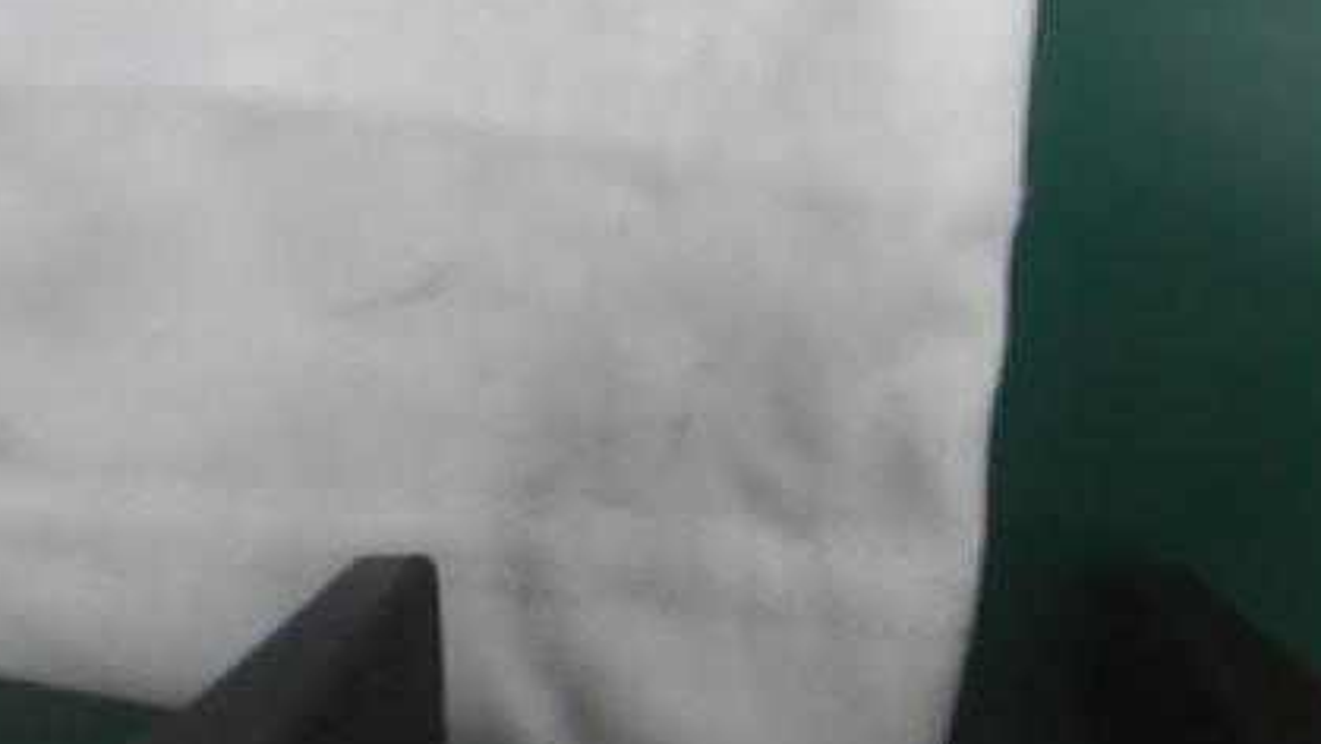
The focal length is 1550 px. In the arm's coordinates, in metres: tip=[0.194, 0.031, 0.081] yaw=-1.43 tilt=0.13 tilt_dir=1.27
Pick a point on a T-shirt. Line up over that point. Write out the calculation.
T-shirt: at (383, 55)
Going straight down, the gripper lands at: (779, 625)
Gap right in the picture ≈ -0.032 m
Gap up in the picture ≈ 0.047 m
Picture right, in the arm's axes = (cos(yaw), sin(yaw)) = (cos(-1.43), sin(-1.43)) = (0.140, -0.990)
Picture up, in the arm's axes = (-sin(yaw), cos(yaw)) = (0.990, 0.140)
Move = gap right × picture right + gap up × picture up = -0.032 × (0.140, -0.990) + 0.047 × (0.990, 0.140) = (0.042, 0.038) m
Goal = tip + move = (0.194, 0.031) + (0.042, 0.038) = (0.236, 0.069) m
Distance to move = √(0.042² + 0.038²) = 0.057 m
Lined up before moving (within 0.02 m)? 0.057 ≥ 0.02, so no
